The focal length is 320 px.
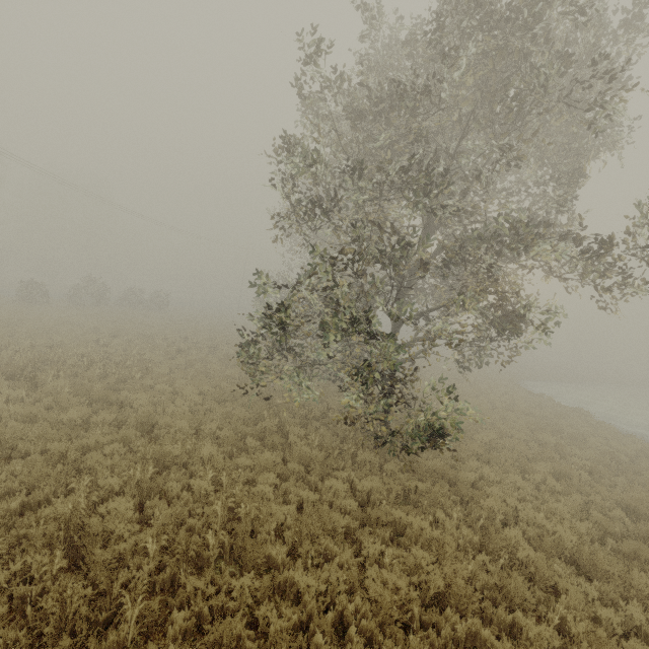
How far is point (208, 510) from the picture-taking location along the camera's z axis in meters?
6.39

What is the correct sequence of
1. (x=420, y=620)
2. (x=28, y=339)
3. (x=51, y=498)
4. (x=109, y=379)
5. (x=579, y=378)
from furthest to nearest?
(x=579, y=378) > (x=28, y=339) > (x=109, y=379) > (x=51, y=498) > (x=420, y=620)

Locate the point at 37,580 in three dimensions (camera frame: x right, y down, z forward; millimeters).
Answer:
(-4032, 3591, 4551)

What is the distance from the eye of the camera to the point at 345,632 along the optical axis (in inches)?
193

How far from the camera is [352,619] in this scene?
4852 mm

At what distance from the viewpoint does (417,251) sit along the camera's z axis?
26.5 feet

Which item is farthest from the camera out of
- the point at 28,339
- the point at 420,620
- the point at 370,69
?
the point at 28,339

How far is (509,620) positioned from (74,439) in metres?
9.66

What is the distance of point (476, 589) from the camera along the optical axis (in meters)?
6.12

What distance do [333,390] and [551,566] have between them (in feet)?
39.2

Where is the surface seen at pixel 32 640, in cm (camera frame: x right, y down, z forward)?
(-372, 403, 414)

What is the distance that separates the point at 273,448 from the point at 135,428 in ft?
13.4

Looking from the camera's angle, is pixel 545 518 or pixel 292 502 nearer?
pixel 292 502

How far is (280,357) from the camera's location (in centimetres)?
1055

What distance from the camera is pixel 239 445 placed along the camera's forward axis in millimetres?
9797

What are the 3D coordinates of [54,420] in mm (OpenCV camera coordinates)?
(-7489, 2656, 8992)

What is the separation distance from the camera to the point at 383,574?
17.8 ft

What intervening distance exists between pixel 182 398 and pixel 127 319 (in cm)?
2054

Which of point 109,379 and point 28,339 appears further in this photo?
point 28,339

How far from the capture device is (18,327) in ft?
63.7
